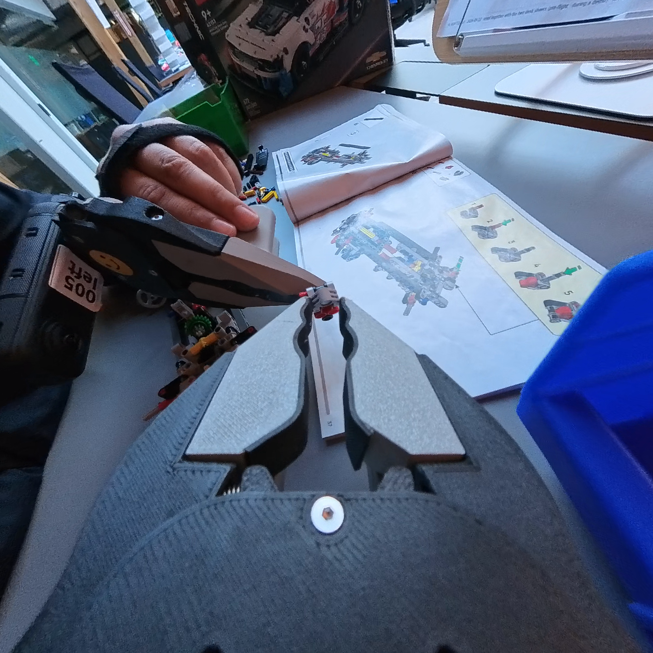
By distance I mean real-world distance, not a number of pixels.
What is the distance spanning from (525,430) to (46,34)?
755.0cm

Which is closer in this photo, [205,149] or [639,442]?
[639,442]

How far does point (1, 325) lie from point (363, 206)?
0.29 metres

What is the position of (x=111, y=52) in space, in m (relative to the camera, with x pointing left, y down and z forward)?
(2.902, -3.706, 3.701)

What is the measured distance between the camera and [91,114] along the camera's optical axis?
4302 millimetres

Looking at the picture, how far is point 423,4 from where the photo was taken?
2.88 meters

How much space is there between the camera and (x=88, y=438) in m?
0.24

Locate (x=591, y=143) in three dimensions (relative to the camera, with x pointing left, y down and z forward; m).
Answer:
(-0.234, -0.162, 0.243)

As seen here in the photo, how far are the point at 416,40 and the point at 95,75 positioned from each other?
2643mm

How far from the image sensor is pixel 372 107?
478mm

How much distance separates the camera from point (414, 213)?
0.26 metres

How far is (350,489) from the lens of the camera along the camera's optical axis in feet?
0.49

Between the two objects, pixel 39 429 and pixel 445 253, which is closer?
pixel 445 253

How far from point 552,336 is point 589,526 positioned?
9.7 cm

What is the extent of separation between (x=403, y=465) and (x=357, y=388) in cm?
2.4

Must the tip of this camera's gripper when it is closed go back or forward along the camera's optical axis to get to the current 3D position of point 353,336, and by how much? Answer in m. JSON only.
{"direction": "back", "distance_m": 0.049}

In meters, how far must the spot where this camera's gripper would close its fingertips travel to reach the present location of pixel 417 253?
0.12

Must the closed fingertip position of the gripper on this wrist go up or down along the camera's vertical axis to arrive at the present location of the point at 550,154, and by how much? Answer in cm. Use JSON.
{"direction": "up", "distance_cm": 14.4}

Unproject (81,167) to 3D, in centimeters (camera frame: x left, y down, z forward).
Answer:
(336.0, -217.8, 376.2)

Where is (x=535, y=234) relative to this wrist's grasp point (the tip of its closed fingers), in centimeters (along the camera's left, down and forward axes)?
(-15.5, -5.4, 4.9)

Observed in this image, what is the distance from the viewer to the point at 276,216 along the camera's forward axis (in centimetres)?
36.8

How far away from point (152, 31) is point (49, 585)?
499.5cm

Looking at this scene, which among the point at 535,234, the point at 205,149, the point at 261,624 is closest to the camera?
the point at 261,624

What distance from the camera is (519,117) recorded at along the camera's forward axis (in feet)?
1.06

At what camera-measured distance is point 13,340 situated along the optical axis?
0.14 m

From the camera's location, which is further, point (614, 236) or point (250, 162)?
point (250, 162)

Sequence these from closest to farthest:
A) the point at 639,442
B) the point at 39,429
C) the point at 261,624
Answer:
the point at 261,624 → the point at 639,442 → the point at 39,429
